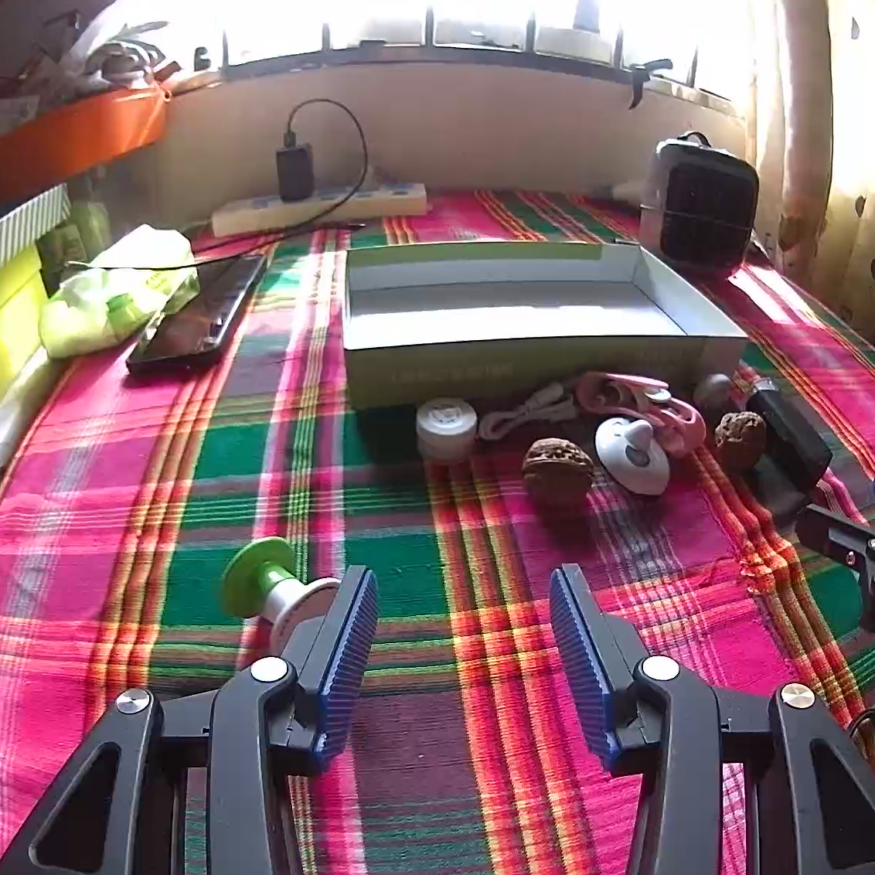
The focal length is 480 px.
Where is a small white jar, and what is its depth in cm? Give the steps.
Pixel: (446, 429)
Opposite edges: (446, 398), (446, 463)
Size in the image = 463 - 398 = 65 px
Physical size ≈ 3.0 cm
Depth = focal length · physical size / size in the image = 480 · 3.0 / 65 = 22.2 cm
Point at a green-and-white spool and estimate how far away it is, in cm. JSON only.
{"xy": [274, 588], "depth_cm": 13.7}
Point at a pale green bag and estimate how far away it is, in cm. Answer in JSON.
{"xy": [115, 293], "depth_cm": 26.7}
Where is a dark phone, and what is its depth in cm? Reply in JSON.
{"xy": [197, 316], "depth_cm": 29.8}
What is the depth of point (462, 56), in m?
0.46
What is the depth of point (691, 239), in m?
0.38
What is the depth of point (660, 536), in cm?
18.6
